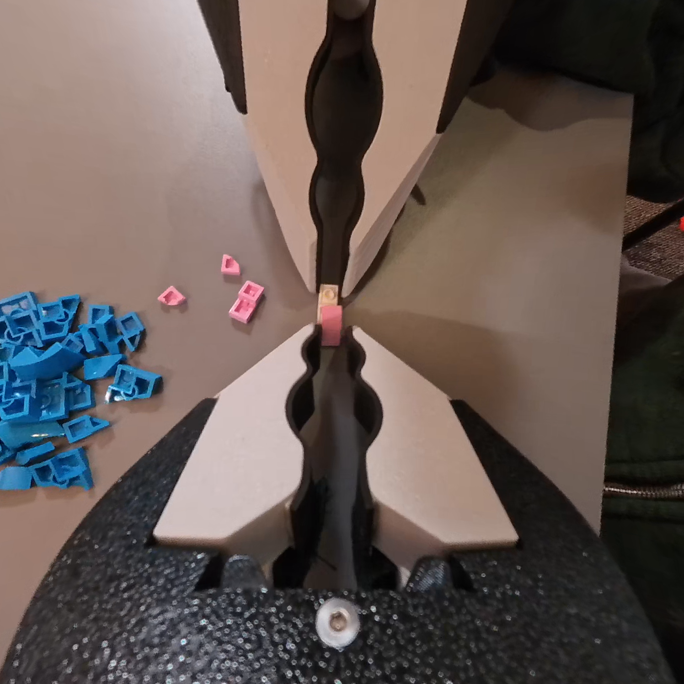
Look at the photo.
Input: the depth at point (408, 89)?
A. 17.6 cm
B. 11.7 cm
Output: B
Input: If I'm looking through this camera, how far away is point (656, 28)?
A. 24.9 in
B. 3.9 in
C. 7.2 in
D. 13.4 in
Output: C
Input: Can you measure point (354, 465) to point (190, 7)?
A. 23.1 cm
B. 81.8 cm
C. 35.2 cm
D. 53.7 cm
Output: A
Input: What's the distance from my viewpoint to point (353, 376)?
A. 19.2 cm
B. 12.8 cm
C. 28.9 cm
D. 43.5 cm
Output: B
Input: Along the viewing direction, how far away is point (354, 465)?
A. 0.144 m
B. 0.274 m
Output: A
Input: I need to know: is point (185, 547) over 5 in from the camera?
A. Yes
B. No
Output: B
